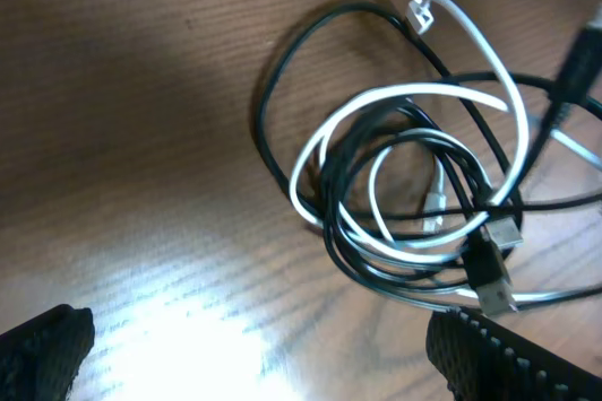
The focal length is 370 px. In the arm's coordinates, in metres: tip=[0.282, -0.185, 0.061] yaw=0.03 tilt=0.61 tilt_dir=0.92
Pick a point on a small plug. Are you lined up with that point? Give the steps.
Small plug: pixel (420, 17)
Where the gripper would land, going straight down: (193, 275)
Offset right in the image ≈ 0.123 m
Offset up in the image ≈ 0.136 m
Image right, in the arm's axes = (cos(yaw), sin(yaw)) = (cos(0.03), sin(0.03)) = (1.000, 0.030)
Image up, in the arm's axes = (-sin(yaw), cos(yaw)) = (-0.030, 1.000)
Move = offset right × image right + offset up × image up = 0.123 × (1.000, 0.030) + 0.136 × (-0.030, 1.000) = (0.119, 0.140) m
New position = tip + move = (0.282, -0.185) + (0.119, 0.140) = (0.401, -0.045) m
Length of the move = √(0.119² + 0.140²) = 0.184 m
Lined up (within 0.02 m)? 0.184 ≥ 0.02, so no
